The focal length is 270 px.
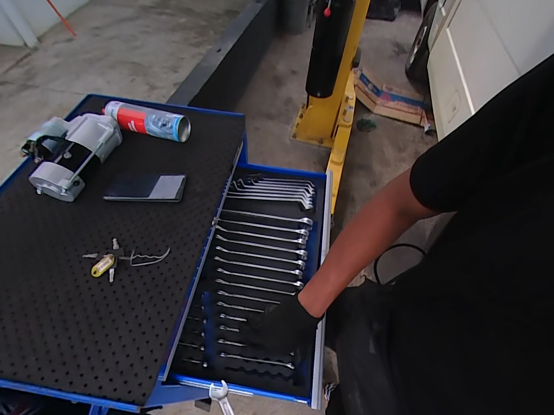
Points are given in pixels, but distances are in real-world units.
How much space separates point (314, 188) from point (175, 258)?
0.483 m

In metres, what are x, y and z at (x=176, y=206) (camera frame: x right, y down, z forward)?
(-0.216, -0.003, 0.577)

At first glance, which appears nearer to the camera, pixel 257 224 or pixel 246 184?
pixel 257 224

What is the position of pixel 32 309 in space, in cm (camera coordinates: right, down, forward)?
(-40.8, 17.0, 44.8)

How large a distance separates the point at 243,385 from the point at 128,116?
0.669 m

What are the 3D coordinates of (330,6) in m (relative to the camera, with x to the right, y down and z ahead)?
(0.299, -1.136, 1.515)

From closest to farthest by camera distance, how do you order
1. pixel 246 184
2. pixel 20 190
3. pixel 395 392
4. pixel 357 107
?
pixel 395 392, pixel 20 190, pixel 246 184, pixel 357 107

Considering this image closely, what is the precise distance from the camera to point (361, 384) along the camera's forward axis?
43.6 cm

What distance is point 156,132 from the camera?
0.668 m

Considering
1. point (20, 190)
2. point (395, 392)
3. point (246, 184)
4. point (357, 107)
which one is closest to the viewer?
point (395, 392)

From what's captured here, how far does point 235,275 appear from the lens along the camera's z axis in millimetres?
668

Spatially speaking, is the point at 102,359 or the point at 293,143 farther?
the point at 293,143

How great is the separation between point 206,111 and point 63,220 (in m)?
0.442

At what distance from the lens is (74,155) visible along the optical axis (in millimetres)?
561

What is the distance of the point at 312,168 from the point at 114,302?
6.016 feet

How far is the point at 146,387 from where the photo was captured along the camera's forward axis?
0.402 m

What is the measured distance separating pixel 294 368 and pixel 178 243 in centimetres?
35.5

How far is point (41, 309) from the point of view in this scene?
1.474 feet

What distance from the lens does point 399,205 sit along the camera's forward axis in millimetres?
408

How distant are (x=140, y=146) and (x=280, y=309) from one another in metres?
0.507

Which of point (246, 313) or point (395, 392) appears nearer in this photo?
point (395, 392)

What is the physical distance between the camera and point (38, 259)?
503mm

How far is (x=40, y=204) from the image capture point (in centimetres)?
57.3
